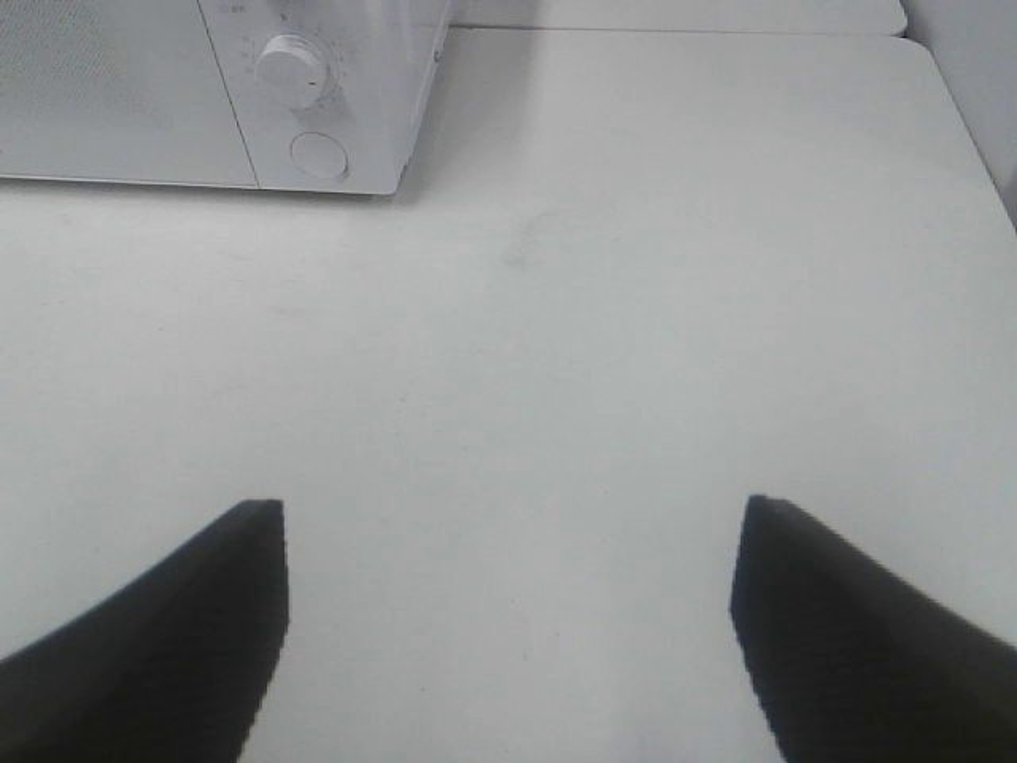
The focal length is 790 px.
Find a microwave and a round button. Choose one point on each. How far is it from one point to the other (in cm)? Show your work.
Microwave: at (234, 94), depth ≈ 47.8 cm
Round button: at (320, 154), depth ≈ 50.5 cm
Gap in the image plane ≈ 5.3 cm
Depth gap = 50.5 - 47.8 = 2.7 cm
Distance = sqrt(gap in the image plane^2 + depth gap^2) = sqrt(5.3^2 + 2.7^2) = 5.9 cm
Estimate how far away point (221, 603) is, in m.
0.096
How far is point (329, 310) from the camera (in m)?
0.481
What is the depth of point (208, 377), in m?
0.450
